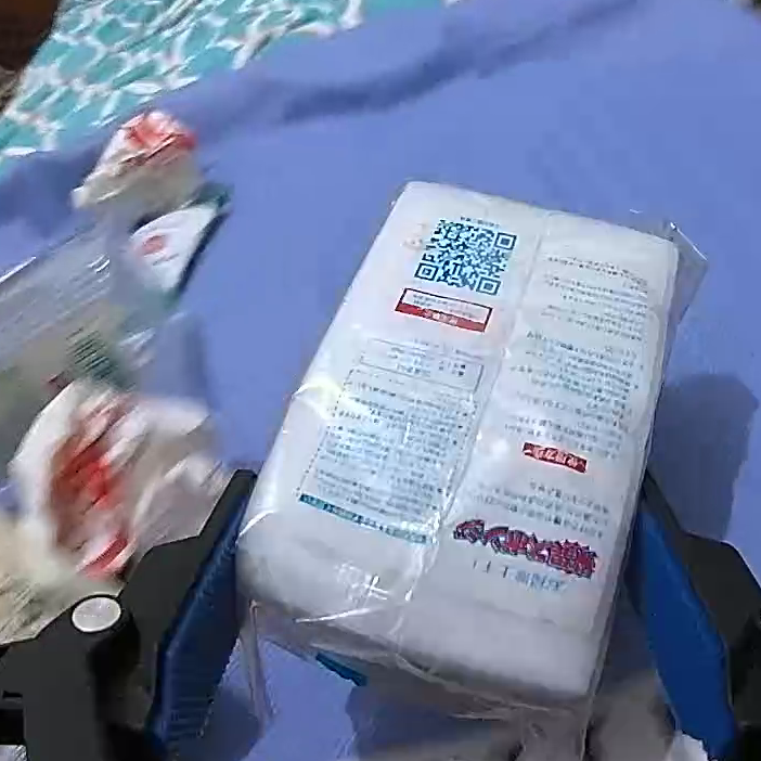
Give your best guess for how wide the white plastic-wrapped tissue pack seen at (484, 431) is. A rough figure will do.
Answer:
about 2in
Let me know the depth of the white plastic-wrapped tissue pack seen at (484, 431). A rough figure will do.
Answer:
about 4in
